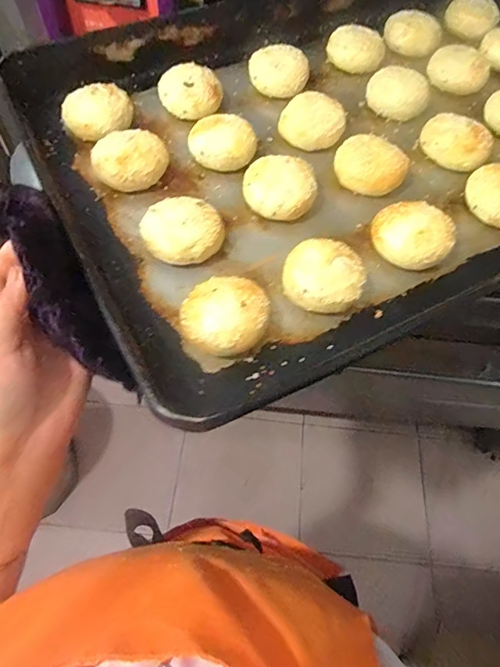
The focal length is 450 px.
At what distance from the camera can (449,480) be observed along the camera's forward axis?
5.331 feet

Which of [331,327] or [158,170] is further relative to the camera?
[158,170]

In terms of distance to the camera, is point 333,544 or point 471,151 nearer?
point 471,151

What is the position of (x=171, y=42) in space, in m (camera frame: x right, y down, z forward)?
(-0.083, -0.307, 0.474)

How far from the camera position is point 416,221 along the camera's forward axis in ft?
1.16

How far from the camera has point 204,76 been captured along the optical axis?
17.18 inches

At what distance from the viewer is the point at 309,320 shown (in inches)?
13.34

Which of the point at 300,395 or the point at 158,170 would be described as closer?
the point at 158,170

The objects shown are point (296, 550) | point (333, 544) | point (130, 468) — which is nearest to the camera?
point (296, 550)

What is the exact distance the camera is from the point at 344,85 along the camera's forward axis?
0.48 meters

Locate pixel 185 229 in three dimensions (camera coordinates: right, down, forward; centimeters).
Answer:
(-4.9, -7.9, 34.0)

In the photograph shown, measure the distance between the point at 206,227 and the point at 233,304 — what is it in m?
0.07

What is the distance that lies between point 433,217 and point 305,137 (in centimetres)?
14.3

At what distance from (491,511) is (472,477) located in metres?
0.12

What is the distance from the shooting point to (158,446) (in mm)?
1543

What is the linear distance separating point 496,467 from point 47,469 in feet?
5.53

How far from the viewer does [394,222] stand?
1.174 feet

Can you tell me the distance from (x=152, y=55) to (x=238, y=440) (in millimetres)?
1272

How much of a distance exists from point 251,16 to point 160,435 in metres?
1.31

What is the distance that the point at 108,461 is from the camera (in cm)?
151.6

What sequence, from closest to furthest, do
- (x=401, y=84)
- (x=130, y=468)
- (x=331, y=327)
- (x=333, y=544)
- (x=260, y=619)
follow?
(x=260, y=619), (x=331, y=327), (x=401, y=84), (x=333, y=544), (x=130, y=468)

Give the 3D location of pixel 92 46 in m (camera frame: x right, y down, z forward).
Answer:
(-0.152, -0.278, 0.435)

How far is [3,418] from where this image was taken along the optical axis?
0.26 meters
